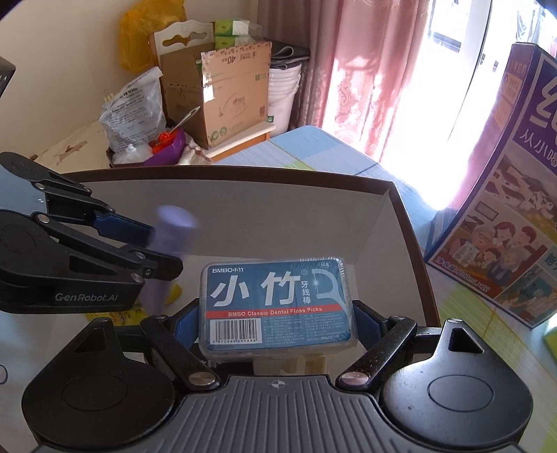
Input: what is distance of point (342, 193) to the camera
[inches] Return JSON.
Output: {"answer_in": 7.7}
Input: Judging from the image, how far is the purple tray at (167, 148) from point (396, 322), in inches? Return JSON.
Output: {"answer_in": 35.6}
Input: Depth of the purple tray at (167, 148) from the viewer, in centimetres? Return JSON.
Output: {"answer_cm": 80.9}
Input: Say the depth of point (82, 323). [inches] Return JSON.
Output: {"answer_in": 8.1}
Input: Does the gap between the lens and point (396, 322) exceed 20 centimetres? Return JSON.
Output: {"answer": false}
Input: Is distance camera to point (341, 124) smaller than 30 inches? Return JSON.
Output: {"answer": false}
